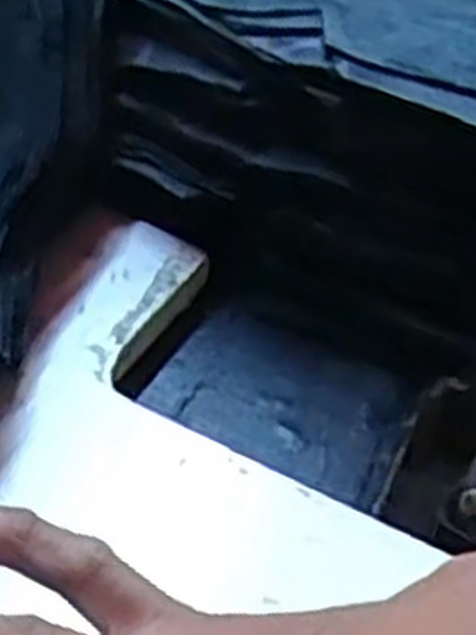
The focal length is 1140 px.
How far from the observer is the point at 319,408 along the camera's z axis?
1.359 feet

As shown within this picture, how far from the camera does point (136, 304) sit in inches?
16.31

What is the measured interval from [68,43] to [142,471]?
0.492 ft

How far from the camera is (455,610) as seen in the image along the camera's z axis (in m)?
0.272

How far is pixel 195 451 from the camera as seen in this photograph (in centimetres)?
36.7

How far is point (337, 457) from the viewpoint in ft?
1.301

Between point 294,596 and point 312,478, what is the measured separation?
2.53 inches

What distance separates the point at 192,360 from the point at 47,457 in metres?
0.083

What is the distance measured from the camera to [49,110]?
0.387m

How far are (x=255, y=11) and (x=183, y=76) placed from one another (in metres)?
0.033

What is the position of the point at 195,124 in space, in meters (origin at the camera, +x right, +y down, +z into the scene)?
(-0.015, -0.069, 0.411)

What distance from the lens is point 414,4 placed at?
40.9 cm

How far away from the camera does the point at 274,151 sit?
0.397 metres

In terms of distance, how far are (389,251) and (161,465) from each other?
0.109 m

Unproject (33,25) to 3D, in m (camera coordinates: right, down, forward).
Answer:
(-0.069, -0.098, 0.385)

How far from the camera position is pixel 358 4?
40.8 centimetres

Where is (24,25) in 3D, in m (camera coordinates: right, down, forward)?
(-0.072, -0.098, 0.386)
